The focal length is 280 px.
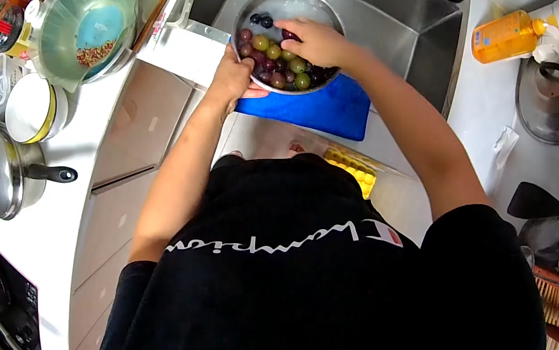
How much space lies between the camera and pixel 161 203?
1.007 feet

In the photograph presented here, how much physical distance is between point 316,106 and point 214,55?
21.6 centimetres

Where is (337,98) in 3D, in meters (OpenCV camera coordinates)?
(0.110, -0.141, 0.501)

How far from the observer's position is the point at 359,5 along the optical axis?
0.704m

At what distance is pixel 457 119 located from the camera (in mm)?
556

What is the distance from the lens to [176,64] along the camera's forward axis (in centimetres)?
47.2

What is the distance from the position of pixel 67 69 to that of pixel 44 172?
19.9cm

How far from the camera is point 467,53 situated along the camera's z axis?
0.534 metres

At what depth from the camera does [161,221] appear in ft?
0.988

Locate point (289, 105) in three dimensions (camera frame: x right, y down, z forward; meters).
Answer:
(0.018, -0.126, 0.498)

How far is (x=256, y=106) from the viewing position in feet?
1.606

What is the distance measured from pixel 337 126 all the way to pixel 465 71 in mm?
387

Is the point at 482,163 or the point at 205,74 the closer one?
the point at 205,74

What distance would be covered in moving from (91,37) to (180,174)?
0.369 metres

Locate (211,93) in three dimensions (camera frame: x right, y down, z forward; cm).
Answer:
(-9.0, -10.5, 35.0)

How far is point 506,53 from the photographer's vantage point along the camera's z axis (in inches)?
18.10

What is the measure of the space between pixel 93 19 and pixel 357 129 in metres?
0.575

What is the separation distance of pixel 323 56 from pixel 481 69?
512 mm

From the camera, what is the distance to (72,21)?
0.380 metres

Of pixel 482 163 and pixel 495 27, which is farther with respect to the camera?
pixel 482 163
